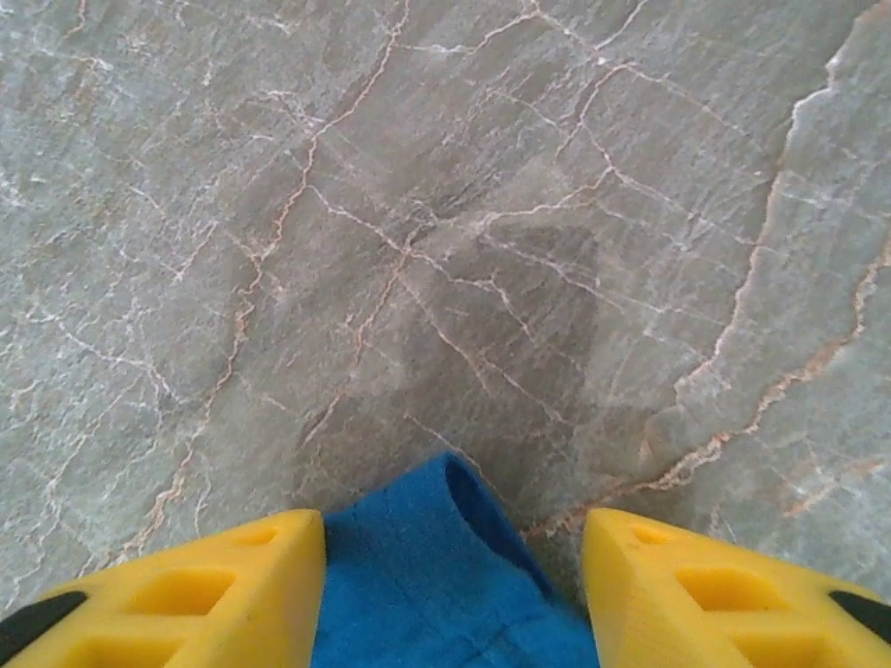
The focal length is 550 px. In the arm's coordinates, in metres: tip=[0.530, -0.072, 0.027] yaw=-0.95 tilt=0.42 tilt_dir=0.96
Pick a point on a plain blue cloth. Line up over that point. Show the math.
Plain blue cloth: pixel (435, 585)
Where the gripper would land: (453, 534)
Offset right in the picture ≈ -0.003 m
Offset up in the picture ≈ -0.009 m
Picture right, in the arm's axes = (cos(yaw), sin(yaw)) = (cos(-0.95), sin(-0.95)) = (0.582, -0.813)
Picture up, in the arm's axes = (-sin(yaw), cos(yaw)) = (0.813, 0.582)
Move = offset right × picture right + offset up × picture up = -0.003 × (0.582, -0.813) + (-0.009) × (0.813, 0.582) = (-0.009, -0.003) m
Goal = tip + move = (0.530, -0.072) + (-0.009, -0.003) = (0.521, -0.075) m
Length of the move = √((-0.009)² + (-0.003)²) = 0.009 m
Lined up before the move (within 0.02 m)? 0.009 < 0.02, so yes
